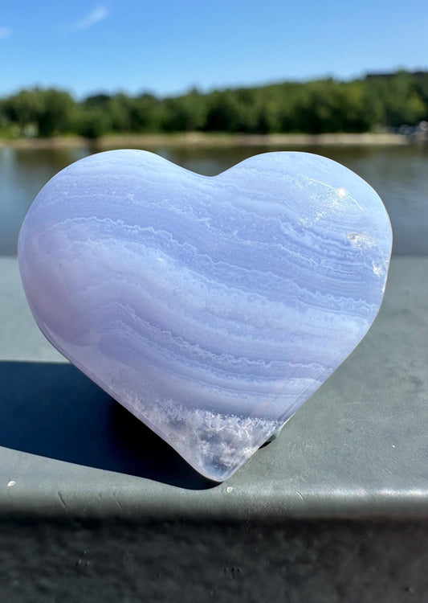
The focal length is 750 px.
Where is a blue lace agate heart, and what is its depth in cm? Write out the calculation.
Pixel: (205, 289)
Endpoints: (22, 276), (381, 295)
Span in pixels = sqrt((381 - 22)^2 + (295 - 276)^2) = 360 px
True span: about 5.9 cm
Distance = focal length * true span / span in pixels = 750 * 5.9 / 360 = 12.3 cm
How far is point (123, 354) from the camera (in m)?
0.12
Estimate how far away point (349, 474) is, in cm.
12.4
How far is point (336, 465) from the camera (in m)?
0.13
